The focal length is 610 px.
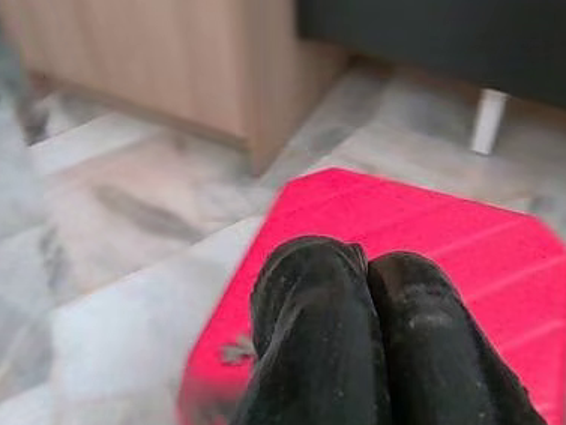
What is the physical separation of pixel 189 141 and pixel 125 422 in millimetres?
575

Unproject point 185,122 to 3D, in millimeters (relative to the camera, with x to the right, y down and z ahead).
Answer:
(-182, -169, 1156)

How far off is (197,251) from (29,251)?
0.286 meters

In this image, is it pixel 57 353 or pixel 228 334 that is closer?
pixel 228 334

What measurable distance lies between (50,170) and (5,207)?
11.0 cm

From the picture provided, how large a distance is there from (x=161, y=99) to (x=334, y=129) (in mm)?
342

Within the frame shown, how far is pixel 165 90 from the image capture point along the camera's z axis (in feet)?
3.598

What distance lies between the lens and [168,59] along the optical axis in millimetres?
1034

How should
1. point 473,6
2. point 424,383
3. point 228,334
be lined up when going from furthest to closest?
1. point 473,6
2. point 228,334
3. point 424,383

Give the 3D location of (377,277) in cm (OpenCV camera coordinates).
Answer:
(1.3, 0.9, 8.4)

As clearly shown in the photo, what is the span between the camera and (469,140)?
118.8cm

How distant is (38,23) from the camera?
114.3cm

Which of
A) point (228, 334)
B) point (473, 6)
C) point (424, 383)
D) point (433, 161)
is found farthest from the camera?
point (433, 161)

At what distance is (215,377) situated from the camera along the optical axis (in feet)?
1.355

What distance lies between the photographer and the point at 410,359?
0.063 meters

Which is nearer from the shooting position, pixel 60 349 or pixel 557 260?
pixel 557 260

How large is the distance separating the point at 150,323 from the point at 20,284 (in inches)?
9.37

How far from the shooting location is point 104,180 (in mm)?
1154

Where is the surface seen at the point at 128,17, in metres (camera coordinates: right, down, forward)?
(-0.250, -0.318, 1.014)

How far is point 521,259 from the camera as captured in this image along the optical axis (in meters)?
0.464

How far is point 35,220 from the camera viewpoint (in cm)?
109.8

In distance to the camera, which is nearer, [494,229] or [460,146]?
[494,229]

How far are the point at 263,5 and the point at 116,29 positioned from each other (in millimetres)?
272
